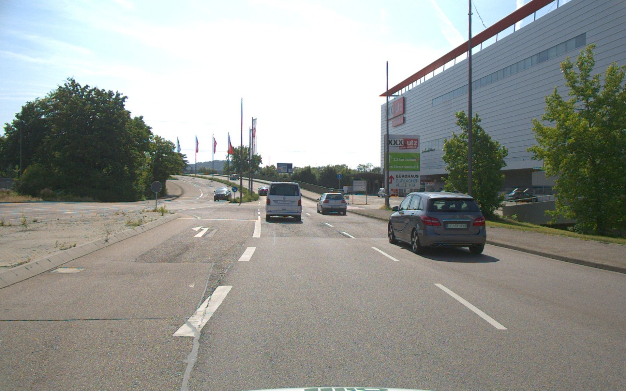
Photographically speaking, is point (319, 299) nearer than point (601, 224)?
Yes

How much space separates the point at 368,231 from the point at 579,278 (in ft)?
34.6

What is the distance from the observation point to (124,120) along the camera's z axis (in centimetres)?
6855

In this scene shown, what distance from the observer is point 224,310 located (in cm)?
668

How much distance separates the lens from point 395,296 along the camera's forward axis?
25.0 ft

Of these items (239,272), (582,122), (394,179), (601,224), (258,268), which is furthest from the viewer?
(394,179)

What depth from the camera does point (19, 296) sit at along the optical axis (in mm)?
7231

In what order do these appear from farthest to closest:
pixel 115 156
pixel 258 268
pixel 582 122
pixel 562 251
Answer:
pixel 115 156 → pixel 582 122 → pixel 562 251 → pixel 258 268

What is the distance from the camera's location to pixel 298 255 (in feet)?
40.2

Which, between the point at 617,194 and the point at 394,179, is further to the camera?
the point at 394,179

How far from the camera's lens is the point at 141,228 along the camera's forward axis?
1801cm

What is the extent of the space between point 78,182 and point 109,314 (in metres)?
63.9

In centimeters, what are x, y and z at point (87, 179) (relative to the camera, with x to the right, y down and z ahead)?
(-2836, -154, 6484)

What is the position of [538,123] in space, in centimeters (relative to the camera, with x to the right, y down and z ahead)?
(1025, -306, 2448)

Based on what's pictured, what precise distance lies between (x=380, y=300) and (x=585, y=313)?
8.59 ft

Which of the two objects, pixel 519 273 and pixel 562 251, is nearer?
pixel 519 273

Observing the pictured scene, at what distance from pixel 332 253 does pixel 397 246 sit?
269cm

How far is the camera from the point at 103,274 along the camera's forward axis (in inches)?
362

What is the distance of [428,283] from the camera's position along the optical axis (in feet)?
28.5

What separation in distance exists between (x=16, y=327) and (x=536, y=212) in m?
31.3

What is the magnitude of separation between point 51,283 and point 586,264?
10371 millimetres

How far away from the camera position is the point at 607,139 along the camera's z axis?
2170 centimetres

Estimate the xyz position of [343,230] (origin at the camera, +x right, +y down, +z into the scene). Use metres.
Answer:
(1.00, 1.40, 20.44)
